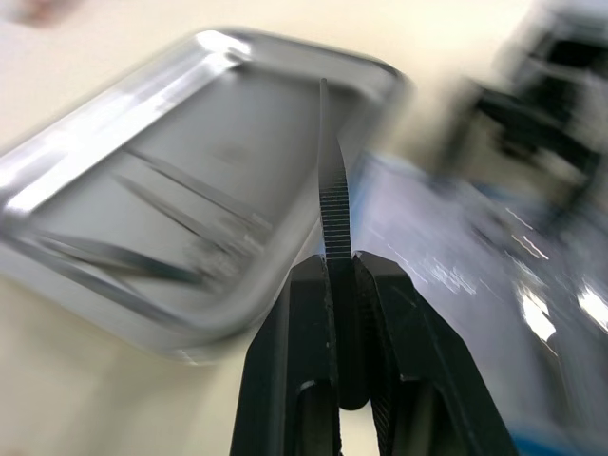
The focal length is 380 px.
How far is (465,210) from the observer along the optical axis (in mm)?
235

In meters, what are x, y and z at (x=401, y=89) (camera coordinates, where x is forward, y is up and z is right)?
(0.335, 0.123, 0.087)

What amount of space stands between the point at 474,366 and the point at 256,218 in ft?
0.609

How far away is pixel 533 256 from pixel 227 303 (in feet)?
0.569

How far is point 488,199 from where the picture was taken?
241 millimetres

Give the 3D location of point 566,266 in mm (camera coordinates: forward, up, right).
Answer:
(209, -23, 148)

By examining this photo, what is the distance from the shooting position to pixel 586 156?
24.3 cm

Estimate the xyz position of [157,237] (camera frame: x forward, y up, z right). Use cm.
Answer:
(22.8, -0.7, -9.0)

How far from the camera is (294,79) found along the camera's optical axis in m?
0.354

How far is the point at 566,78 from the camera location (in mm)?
241

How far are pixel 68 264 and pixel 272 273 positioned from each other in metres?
0.110

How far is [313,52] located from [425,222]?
21.3 centimetres

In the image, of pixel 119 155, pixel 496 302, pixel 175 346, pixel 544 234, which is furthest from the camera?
pixel 119 155

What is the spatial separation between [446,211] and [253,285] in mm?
129

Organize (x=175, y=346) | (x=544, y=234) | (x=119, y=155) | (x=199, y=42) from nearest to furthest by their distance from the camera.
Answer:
(x=175, y=346) → (x=544, y=234) → (x=119, y=155) → (x=199, y=42)

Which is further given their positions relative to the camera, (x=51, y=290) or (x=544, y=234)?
(x=544, y=234)

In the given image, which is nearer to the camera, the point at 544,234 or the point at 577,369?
the point at 577,369

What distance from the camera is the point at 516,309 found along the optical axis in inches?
7.50

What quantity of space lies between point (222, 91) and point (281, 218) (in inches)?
6.89

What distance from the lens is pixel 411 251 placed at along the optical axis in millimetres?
212

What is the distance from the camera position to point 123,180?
0.263m

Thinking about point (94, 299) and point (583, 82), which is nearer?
point (94, 299)

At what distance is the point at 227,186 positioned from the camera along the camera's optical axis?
255 millimetres
